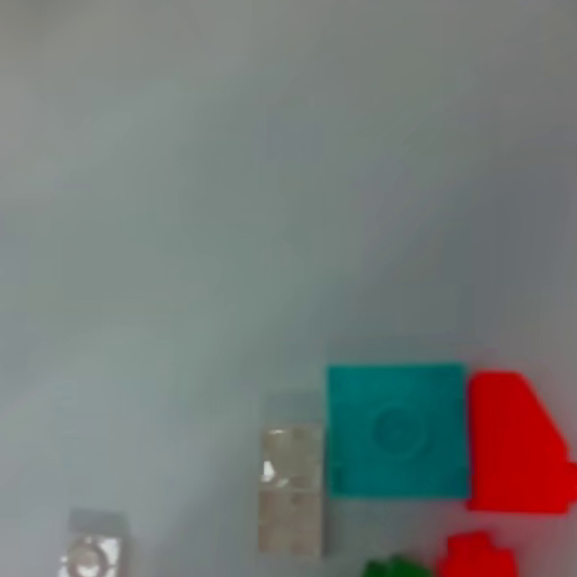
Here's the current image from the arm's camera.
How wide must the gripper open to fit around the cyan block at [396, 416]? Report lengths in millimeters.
My estimate is 30 mm.

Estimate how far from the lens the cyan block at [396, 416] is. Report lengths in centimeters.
About 20.6 cm from the camera.

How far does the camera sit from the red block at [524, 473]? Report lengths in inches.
The camera is 7.7 in from the red block at [524, 473].

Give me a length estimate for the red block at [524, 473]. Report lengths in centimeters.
I'd say 2.9 cm.

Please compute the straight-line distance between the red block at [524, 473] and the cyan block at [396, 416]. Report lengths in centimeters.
Roughly 2.9 cm.

